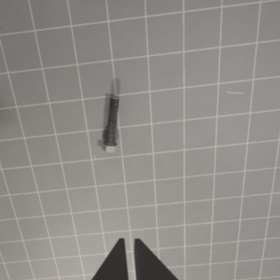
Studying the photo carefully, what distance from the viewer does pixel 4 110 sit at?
0.258 metres

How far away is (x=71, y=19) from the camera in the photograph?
23.7 centimetres

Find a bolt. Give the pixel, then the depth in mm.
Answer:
(112, 126), 269 mm

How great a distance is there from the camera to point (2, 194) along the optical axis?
0.963 feet

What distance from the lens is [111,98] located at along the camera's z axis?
0.854ft

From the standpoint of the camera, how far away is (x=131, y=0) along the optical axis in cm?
23.9

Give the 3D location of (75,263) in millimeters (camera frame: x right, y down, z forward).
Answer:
(-92, 175, 346)

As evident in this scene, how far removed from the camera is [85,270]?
353 millimetres

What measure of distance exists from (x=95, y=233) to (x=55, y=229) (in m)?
0.053

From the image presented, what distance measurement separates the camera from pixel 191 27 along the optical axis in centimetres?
25.5

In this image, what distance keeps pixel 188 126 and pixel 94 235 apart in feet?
0.618

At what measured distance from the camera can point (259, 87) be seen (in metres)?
0.287

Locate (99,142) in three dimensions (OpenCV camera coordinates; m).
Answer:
(-0.047, 0.003, 0.286)
